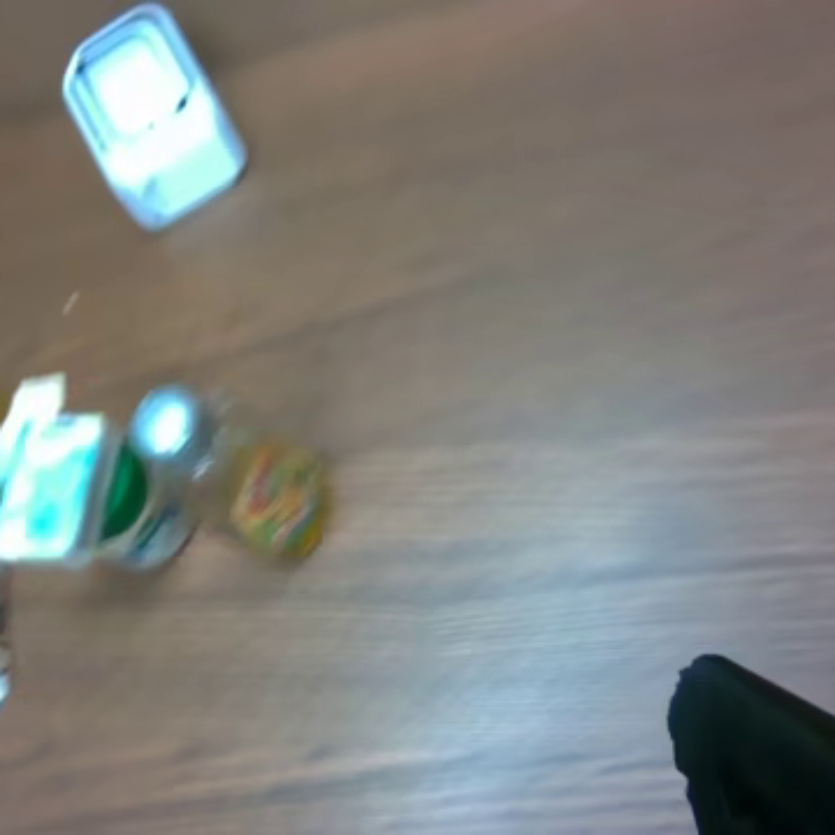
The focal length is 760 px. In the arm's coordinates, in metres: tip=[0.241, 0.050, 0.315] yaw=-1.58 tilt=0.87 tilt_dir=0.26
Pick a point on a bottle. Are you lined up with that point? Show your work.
Bottle: at (258, 476)
Going straight down, the gripper lands at: (512, 720)
Error right in the image ≈ -0.103 m
Error up in the image ≈ 0.109 m
Image right, in the arm's axes = (cos(yaw), sin(yaw)) = (cos(-1.58), sin(-1.58)) = (-0.009, -1.000)
Image up, in the arm's axes = (-sin(yaw), cos(yaw)) = (1.000, -0.009)
Move = error right * image right + error up * image up = -0.103 * (-0.009, -1.000) + 0.109 * (1.000, -0.009) = (0.110, 0.102) m
Goal = tip + move = (0.241, 0.050) + (0.110, 0.102) = (0.351, 0.152) m
Length of the move = sqrt(0.110^2 + 0.102^2) = 0.150 m
Lined up (within 0.02 m)? 0.150 >= 0.02, so no
